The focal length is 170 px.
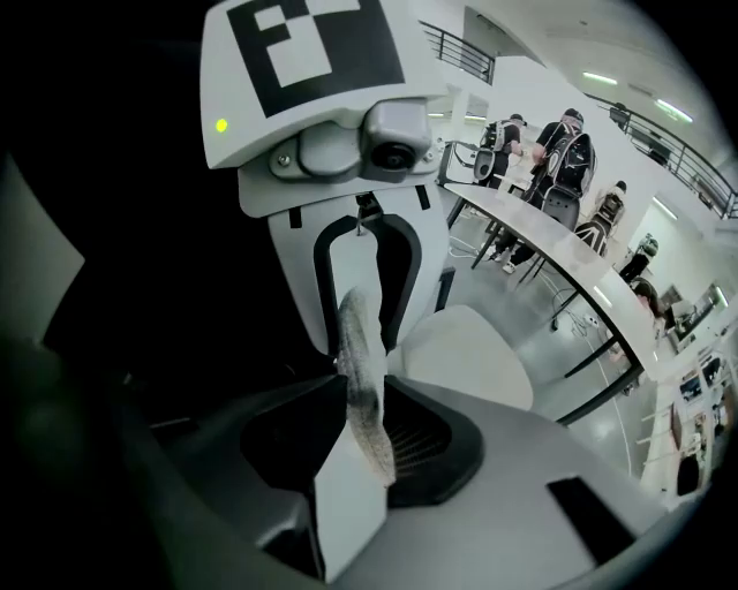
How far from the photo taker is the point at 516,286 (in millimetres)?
1410

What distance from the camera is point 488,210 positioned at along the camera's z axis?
56.0 cm

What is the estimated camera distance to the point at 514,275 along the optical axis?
150.8 cm
